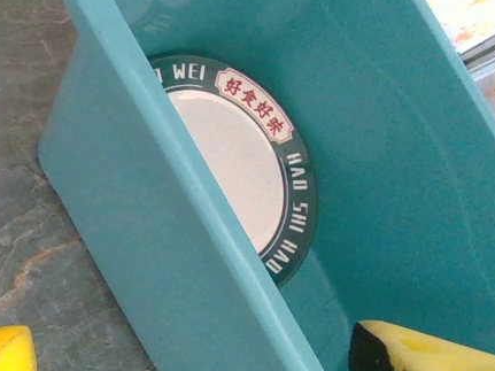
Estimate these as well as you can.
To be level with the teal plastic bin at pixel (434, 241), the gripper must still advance 0.205 m.
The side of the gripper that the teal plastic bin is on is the right.
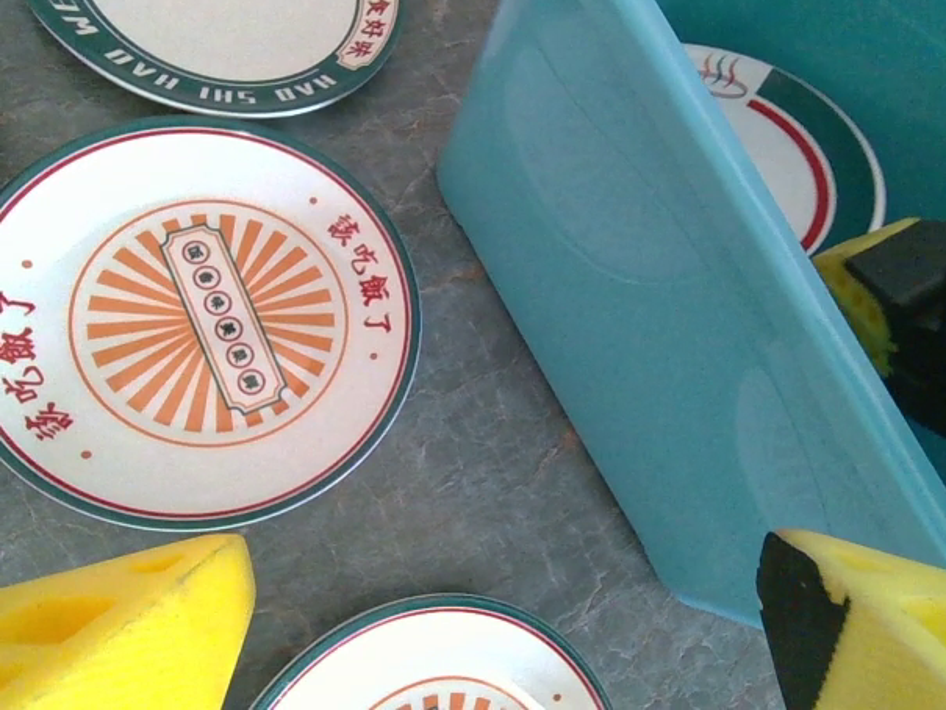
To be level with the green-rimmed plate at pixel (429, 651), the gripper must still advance 0.107 m.
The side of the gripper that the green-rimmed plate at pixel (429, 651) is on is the left.
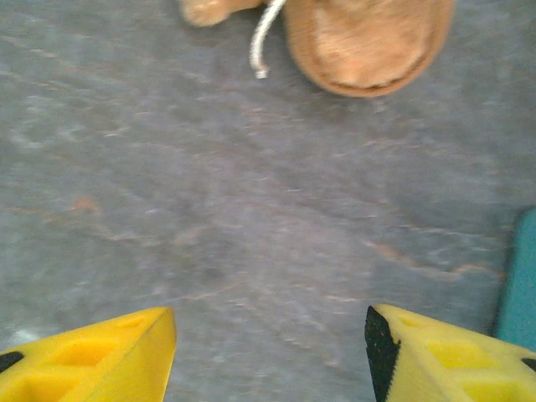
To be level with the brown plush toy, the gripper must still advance 0.164 m.
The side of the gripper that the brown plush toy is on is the right.
